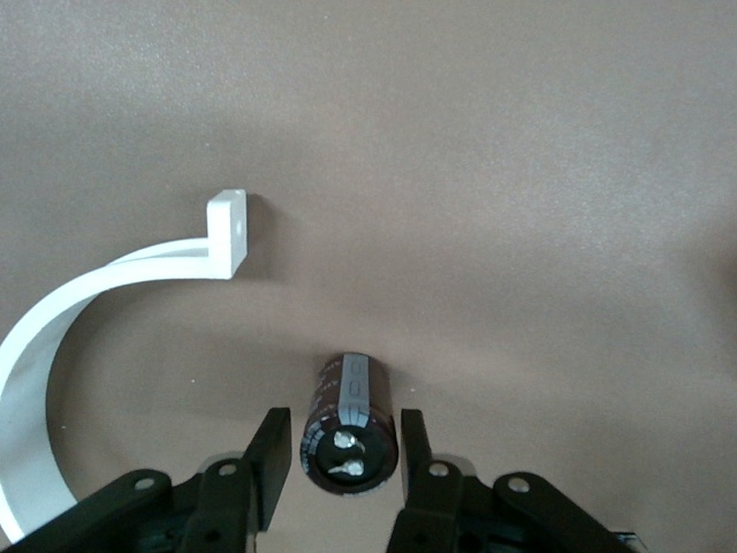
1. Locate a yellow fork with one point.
Not in view.
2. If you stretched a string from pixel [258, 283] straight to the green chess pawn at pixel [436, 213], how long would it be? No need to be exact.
Not in view.
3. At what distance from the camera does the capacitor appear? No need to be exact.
13cm.
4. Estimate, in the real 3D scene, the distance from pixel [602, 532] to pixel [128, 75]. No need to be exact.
19cm.
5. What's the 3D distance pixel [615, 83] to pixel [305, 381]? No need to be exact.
15cm.
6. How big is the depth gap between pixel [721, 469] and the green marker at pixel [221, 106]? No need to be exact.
No green marker in this image.
